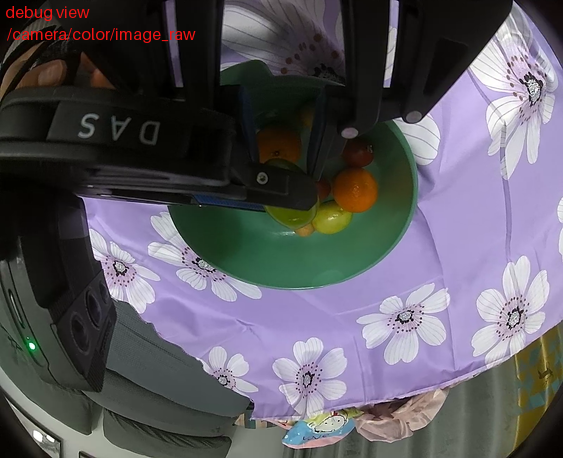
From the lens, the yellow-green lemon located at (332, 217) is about 217 millimetres away.
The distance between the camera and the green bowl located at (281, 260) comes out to 238 millimetres.
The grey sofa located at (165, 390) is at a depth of 478 millimetres.
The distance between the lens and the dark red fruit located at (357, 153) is 161 millimetres.
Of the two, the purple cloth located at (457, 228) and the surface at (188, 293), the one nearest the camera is the purple cloth located at (457, 228).
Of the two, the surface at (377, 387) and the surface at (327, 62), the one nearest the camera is the surface at (327, 62).
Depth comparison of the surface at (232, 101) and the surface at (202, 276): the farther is the surface at (202, 276).
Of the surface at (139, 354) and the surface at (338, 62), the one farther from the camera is the surface at (139, 354).
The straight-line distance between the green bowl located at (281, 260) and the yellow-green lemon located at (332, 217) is 73 millimetres.
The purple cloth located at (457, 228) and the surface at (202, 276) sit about 441 millimetres from each other.
